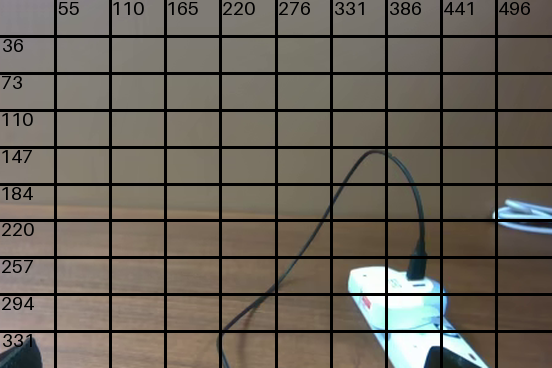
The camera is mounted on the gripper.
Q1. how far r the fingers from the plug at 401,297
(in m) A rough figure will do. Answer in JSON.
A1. {"answer_m": 0.28}

